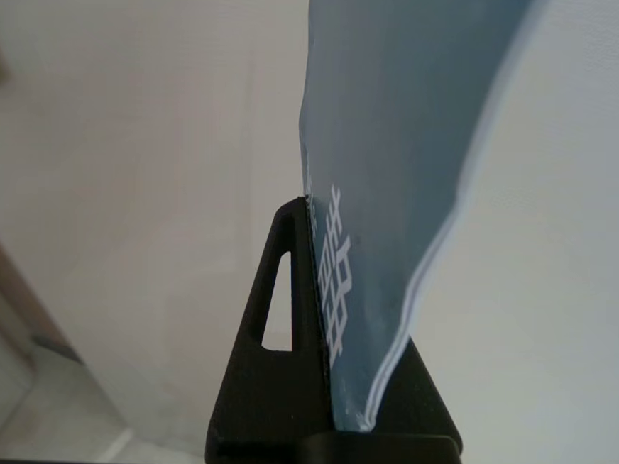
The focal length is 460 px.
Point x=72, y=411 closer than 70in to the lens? Yes
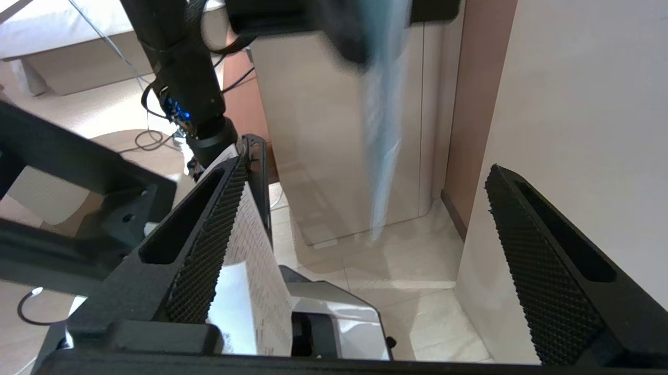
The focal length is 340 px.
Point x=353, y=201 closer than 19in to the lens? No
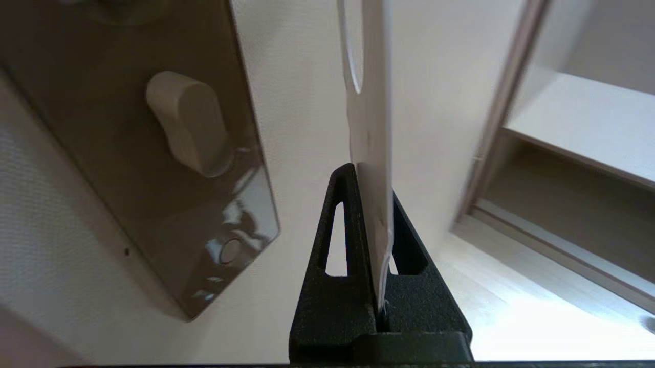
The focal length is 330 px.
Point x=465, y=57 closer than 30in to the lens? Yes
